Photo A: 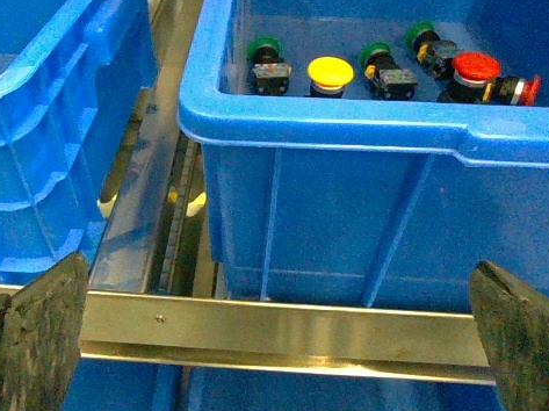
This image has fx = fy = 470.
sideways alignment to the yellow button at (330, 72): 84 mm to the right
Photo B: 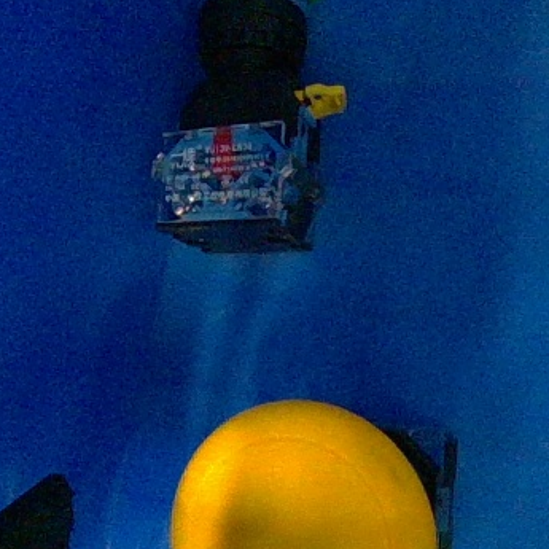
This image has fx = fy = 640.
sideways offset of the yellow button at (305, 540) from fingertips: 4 mm to the left
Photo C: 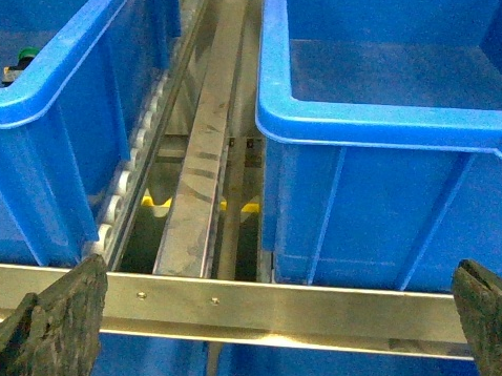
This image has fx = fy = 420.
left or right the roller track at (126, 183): left
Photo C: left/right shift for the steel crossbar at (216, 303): 23 mm to the left
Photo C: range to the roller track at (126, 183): 390 mm
